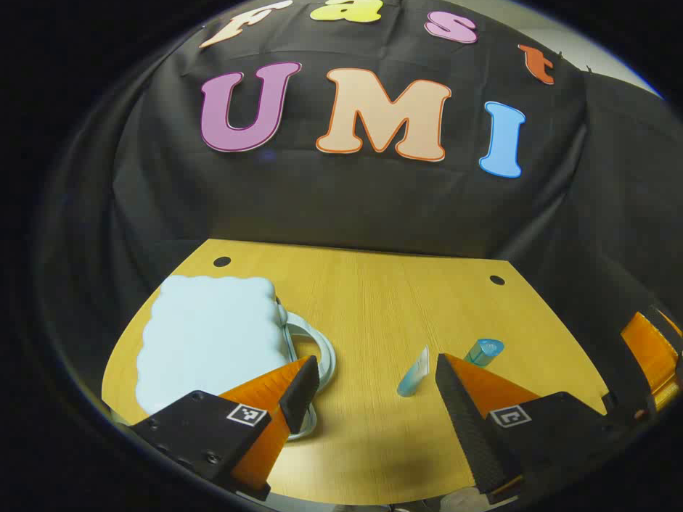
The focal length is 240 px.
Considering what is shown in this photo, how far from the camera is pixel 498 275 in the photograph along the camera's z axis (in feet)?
2.18

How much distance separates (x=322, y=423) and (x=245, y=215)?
0.67 meters

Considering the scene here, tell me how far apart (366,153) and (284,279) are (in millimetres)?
434

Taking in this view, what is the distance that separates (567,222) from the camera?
1.882ft

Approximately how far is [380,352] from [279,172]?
57.8cm

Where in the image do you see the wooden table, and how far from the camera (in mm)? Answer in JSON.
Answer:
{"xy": [381, 294], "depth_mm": 553}

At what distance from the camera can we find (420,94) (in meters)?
0.45

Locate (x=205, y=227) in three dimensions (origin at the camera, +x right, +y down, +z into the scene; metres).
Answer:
(-0.496, -0.117, 0.732)

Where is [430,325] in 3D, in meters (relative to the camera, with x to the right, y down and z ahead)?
(0.189, 0.175, 0.457)

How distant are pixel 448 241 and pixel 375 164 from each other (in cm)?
38.1

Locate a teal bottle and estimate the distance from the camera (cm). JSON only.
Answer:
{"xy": [484, 352], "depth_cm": 23.3}

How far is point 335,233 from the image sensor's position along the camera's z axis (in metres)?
0.73

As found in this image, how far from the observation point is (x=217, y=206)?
26.82 inches

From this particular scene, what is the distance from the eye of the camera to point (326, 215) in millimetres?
693

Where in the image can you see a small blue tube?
[414,373]

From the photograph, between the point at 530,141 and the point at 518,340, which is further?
the point at 530,141

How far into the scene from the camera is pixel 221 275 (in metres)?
0.57

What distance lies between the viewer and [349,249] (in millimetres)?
756

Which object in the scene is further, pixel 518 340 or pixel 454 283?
pixel 454 283

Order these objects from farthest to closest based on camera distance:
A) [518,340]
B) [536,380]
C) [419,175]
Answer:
[419,175] → [518,340] → [536,380]

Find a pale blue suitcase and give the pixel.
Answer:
(207, 337)
